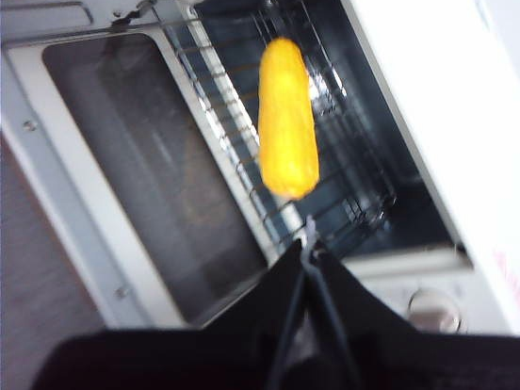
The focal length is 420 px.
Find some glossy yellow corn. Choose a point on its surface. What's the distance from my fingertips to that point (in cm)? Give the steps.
Where the fingertips would meet: pixel (308, 249), depth ≈ 13.4 cm
Glossy yellow corn: pixel (287, 139), depth ≈ 30.3 cm
Forward = object depth - fingertip depth = 30.3 - 13.4 = 16.9 cm
Right of the fingertips ≈ -1.5 cm
Down from the fingertips ≈ -4.6 cm
Distance = sqrt(forward^2 + right^2 + down^2) = sqrt(16.9^2 + (-1.5)^2 + (-4.6)^2) = 17.6 cm
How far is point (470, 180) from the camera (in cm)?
29.0
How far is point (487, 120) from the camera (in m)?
0.333
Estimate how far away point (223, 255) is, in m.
0.376
